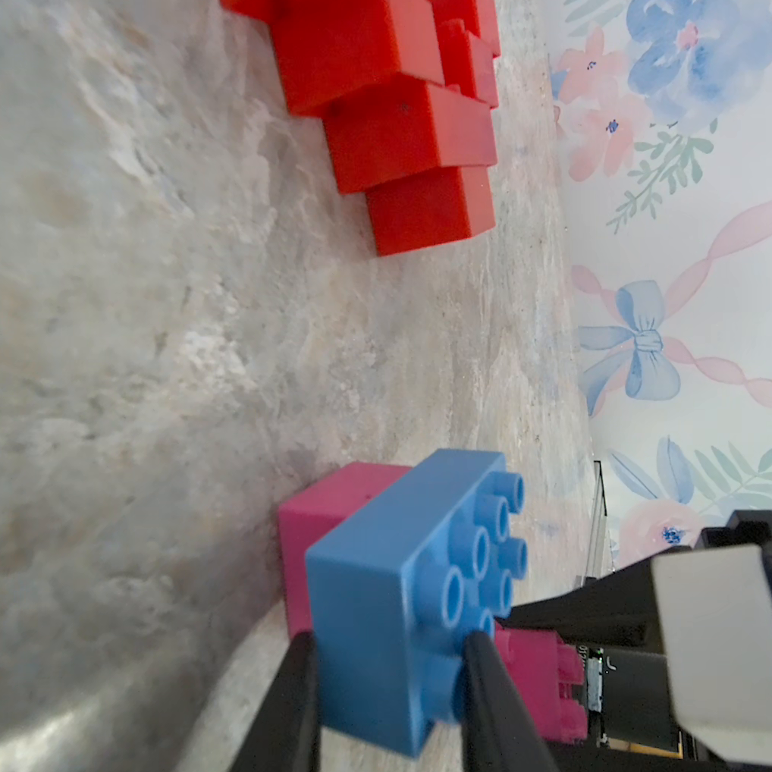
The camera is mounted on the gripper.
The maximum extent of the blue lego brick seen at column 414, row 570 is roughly 6.2 cm.
